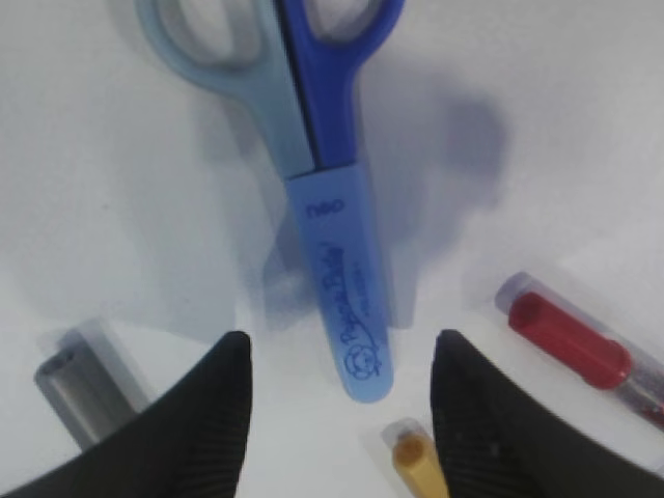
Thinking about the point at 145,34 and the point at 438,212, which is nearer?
the point at 145,34

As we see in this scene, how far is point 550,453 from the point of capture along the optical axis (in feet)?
0.232

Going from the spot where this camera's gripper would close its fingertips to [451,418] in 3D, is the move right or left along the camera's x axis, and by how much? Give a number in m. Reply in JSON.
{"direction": "right", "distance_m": 0.021}

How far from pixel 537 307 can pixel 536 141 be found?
0.043 m

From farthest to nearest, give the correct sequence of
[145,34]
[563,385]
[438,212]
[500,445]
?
[563,385], [438,212], [145,34], [500,445]

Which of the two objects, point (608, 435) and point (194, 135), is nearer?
point (194, 135)

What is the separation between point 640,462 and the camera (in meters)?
0.169

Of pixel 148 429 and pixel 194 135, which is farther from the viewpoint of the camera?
pixel 194 135

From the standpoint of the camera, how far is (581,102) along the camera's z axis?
0.397 feet

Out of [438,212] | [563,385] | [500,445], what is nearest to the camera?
[500,445]

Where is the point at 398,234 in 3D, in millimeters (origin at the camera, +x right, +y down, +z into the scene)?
(17, 1, 130)

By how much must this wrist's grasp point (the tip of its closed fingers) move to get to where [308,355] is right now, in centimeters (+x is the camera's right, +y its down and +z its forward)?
(-0.9, 0.2, 2.0)

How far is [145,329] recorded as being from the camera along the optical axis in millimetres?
133

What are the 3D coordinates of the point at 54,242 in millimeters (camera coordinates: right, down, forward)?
(-66, 2, 122)

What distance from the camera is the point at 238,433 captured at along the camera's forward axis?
10.5cm

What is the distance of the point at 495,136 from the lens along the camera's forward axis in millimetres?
122

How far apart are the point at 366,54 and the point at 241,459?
0.295ft

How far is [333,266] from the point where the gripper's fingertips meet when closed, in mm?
24

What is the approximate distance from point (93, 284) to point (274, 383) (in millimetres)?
54

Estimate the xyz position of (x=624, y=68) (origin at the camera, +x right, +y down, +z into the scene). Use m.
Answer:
(0.067, -0.038, 0.119)

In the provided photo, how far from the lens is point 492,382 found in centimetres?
9.2

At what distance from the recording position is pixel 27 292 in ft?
0.414

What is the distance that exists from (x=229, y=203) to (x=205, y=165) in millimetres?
11

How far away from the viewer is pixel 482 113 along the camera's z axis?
0.120 metres

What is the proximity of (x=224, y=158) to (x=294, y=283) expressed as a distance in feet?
0.120

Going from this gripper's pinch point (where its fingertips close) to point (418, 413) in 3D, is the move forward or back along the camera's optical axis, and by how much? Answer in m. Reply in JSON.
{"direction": "forward", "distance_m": 0.032}

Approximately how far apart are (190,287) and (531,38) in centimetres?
10.0
